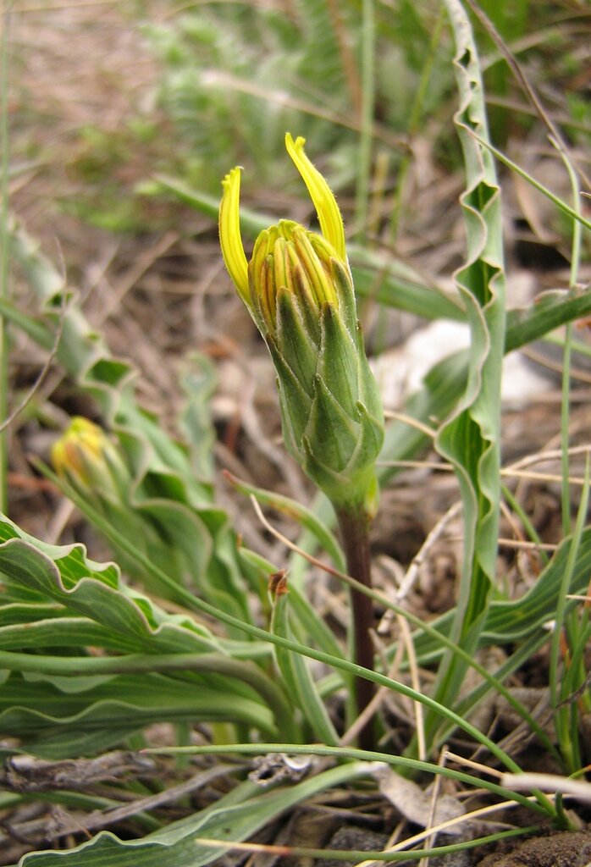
**Question:** How far does the camera sit from the flower stem at (360, 604) (mm)? Return JSON.
**Answer:** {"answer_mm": 114}

**Question:** what depth is the yellow ray floret at (233, 234) at
Report lengths in mm. Return JSON.
**Answer:** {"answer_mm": 94}

**Question:** The yellow ray floret at (233, 234) is how far from the flower stem at (360, 604) (mm)? Return JSON.
**Answer:** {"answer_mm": 41}

**Question:** Is it more than 50 millimeters from the camera to the point at (103, 604)? Return JSON.
**Answer:** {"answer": true}

**Question:** how far away is the point at (41, 667) from the camera in this shot
Report lengths in mm. Return JSON.
**Answer:** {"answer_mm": 105}

**Question:** Estimate how far from the lens the point at (83, 339) is. Report lengths in mm. Return JSON.
**Answer:** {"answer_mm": 148}

**Question:** Say the depth of the point at (514, 632). Report lengths in mm. Return JSON.
**Answer:** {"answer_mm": 116}

